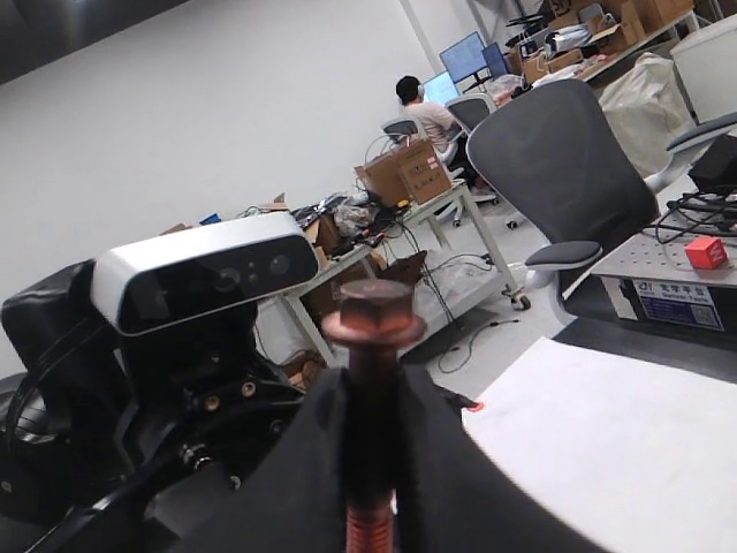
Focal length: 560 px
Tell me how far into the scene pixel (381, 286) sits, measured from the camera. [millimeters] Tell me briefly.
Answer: In this image, the depth of pixel (381, 286) is roughly 103mm.
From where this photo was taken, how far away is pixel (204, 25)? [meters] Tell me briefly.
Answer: Pixel (204, 25) lies at roughly 3.428m from the camera.
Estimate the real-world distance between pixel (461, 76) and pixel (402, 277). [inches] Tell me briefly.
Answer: From pixel (461, 76) to pixel (402, 277) it is 76.5in.
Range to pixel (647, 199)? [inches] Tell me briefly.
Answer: Looking through the camera, pixel (647, 199) is about 62.2in away.
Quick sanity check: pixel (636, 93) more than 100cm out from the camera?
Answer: Yes.
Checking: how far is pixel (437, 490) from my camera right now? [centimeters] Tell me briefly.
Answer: The range from the camera to pixel (437, 490) is 7.9cm.
